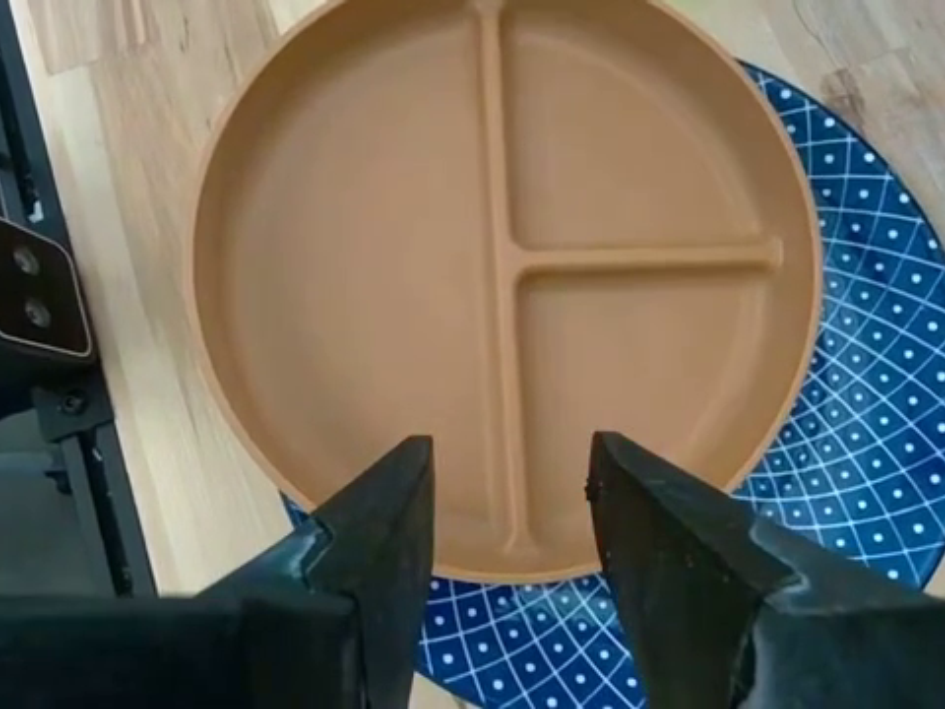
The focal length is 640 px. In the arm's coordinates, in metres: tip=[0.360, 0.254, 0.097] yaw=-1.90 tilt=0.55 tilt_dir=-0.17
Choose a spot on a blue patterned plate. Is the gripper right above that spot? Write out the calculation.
Blue patterned plate: at (896, 394)
Going straight down, the gripper lands at: (523, 463)
Offset right in the image ≈ 0.116 m
Offset up in the image ≈ 0.020 m
Image right, in the arm's axes = (cos(yaw), sin(yaw)) = (cos(-1.90), sin(-1.90)) = (-0.323, -0.946)
Image up, in the arm's axes = (-sin(yaw), cos(yaw)) = (0.946, -0.323)
Move = offset right × image right + offset up × image up = 0.116 × (-0.323, -0.946) + 0.020 × (0.946, -0.323) = (-0.019, -0.116) m
New position = tip + move = (0.360, 0.254) + (-0.019, -0.116) = (0.341, 0.138) m
Distance to move = √((-0.019)² + (-0.116)²) = 0.118 m
Lined up (within 0.02 m)? 0.118 ≥ 0.02, so no
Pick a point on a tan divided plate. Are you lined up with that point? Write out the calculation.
Tan divided plate: at (501, 276)
Going straight down, the gripper lands at: (523, 463)
Offset right in the image ≈ -0.005 m
Offset up in the image ≈ 0.054 m
Image right, in the arm's axes = (cos(yaw), sin(yaw)) = (cos(-1.90), sin(-1.90)) = (-0.323, -0.946)
Image up, in the arm's axes = (-sin(yaw), cos(yaw)) = (0.946, -0.323)
Move = offset right × image right + offset up × image up = -0.005 × (-0.323, -0.946) + 0.054 × (0.946, -0.323) = (0.053, -0.013) m
New position = tip + move = (0.360, 0.254) + (0.053, -0.013) = (0.413, 0.241) m
Distance to move = √(0.053² + (-0.013)²) = 0.055 m
Lined up (within 0.02 m)? 0.055 ≥ 0.02, so no
